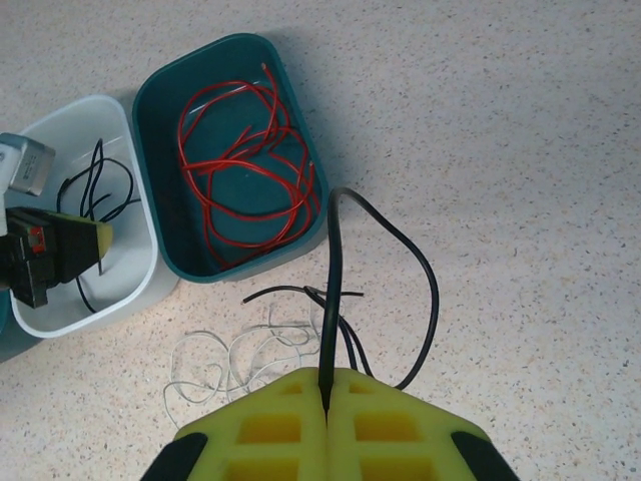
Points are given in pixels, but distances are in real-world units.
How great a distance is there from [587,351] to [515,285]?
2.94 inches

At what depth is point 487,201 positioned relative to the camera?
1.200 feet

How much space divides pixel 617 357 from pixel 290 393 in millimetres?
343

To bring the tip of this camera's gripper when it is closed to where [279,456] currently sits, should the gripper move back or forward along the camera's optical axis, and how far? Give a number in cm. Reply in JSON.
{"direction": "back", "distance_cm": 3.4}

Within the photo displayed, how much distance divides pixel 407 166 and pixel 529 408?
9.42 inches

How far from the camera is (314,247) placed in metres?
0.382

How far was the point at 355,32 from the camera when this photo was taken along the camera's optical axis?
1.465ft

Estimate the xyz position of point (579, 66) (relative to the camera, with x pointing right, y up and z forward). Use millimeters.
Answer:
(251, 174, 378)

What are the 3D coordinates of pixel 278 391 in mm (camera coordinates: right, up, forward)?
(-9, -30, 79)

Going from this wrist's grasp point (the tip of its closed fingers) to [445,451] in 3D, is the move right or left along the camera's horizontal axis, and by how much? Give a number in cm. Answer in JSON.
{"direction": "right", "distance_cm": 1.7}

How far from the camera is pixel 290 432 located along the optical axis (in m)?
0.072

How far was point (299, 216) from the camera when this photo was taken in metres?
0.389

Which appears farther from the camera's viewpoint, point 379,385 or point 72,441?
point 72,441

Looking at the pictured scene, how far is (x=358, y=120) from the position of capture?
0.417 meters

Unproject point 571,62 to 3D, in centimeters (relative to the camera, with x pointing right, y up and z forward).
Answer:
(24.5, 17.9, 38.1)

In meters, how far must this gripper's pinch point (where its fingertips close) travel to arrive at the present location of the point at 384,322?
0.274

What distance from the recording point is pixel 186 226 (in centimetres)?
40.8

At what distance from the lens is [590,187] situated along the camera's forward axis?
0.349m

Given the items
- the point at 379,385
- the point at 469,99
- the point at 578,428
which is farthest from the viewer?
the point at 469,99

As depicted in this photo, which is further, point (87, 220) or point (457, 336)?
point (87, 220)

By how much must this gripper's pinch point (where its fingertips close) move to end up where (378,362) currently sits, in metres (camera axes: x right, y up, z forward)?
(0.049, -0.071, 0.258)

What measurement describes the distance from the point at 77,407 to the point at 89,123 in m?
0.314

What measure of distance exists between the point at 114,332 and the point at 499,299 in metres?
0.388

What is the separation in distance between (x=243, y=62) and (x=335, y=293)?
15.97 inches

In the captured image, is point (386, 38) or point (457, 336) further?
point (386, 38)

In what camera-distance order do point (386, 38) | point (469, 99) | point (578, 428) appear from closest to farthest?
point (578, 428), point (469, 99), point (386, 38)

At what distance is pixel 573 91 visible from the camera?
374 mm
